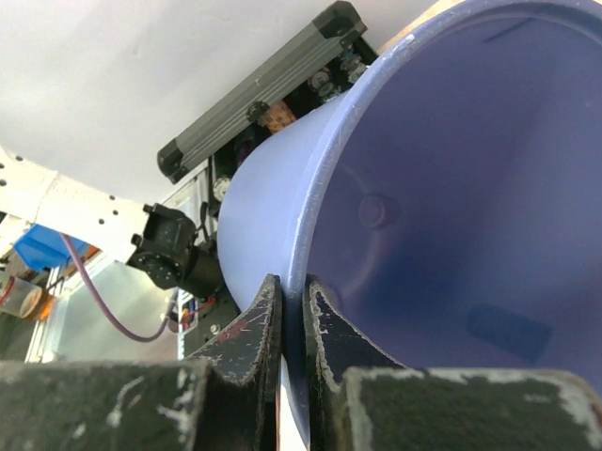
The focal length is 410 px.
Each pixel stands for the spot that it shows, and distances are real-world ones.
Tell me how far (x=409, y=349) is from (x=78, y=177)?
746mm

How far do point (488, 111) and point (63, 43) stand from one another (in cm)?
66.0

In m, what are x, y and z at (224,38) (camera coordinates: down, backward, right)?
(-0.306, -0.668, -0.125)

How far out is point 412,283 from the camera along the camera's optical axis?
0.780ft

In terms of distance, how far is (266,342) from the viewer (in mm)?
87

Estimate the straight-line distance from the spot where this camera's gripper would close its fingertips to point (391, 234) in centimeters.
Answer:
10.2

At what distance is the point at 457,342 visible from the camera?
229 mm

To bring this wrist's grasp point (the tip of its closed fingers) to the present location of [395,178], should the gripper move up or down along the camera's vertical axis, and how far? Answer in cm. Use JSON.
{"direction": "up", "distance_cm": 4.7}

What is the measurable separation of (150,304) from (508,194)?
615mm

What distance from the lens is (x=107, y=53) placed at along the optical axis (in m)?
0.644

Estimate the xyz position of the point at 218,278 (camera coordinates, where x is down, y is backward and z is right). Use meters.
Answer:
(0.075, -0.578, -0.116)

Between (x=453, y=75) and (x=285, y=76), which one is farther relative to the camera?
(x=285, y=76)

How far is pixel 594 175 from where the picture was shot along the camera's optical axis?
8.17 inches

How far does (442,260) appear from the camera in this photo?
0.238m

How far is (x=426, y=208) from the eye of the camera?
9.07 inches

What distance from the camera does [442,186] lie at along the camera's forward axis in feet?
0.735

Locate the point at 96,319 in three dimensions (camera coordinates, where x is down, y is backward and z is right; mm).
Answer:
(180, -774, -389)

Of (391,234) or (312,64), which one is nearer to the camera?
(391,234)

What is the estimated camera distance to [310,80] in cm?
64.7

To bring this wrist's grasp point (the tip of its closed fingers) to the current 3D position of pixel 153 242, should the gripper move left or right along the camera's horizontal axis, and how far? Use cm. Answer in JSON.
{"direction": "left", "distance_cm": 17.6}

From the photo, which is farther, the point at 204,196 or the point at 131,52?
the point at 204,196

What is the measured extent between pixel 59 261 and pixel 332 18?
892 mm

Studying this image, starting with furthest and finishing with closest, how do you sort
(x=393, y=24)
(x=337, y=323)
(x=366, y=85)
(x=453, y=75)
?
(x=393, y=24) > (x=453, y=75) > (x=366, y=85) > (x=337, y=323)

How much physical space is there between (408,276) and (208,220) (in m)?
0.465

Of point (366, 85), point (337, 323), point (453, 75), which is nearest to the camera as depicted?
point (337, 323)

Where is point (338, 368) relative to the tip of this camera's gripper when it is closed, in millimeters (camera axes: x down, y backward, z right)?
(3, 79, 8)

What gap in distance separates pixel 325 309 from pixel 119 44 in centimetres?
68.1
